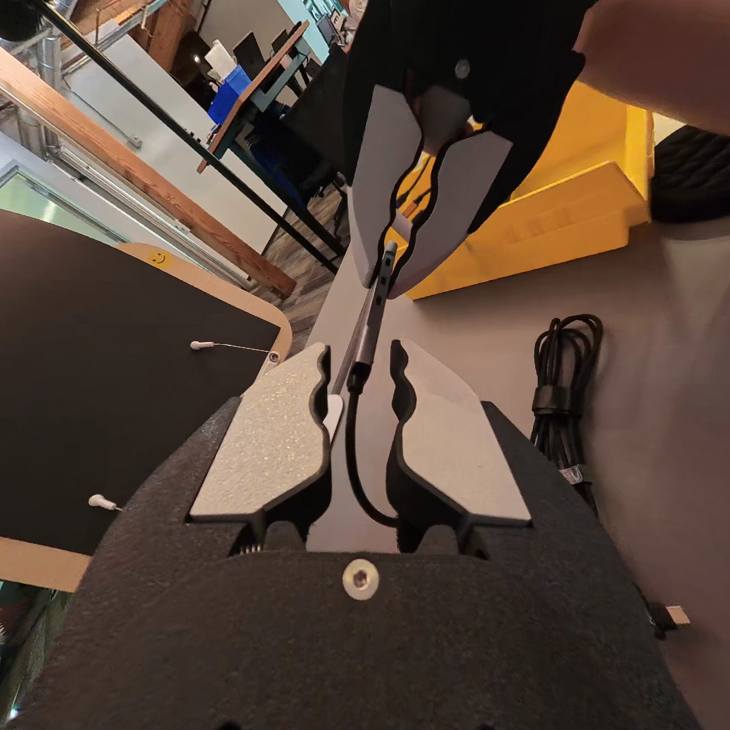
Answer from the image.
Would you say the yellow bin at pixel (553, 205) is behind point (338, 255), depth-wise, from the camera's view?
No.
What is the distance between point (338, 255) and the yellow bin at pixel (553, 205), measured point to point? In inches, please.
Around 105 inches.
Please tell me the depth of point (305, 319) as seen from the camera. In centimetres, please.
Depth: 263 centimetres.
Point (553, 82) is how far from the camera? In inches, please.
It's about 5 inches away.
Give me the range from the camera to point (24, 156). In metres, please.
Maybe 2.88 metres.
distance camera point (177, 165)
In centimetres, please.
Roughly 440 centimetres from the viewpoint.
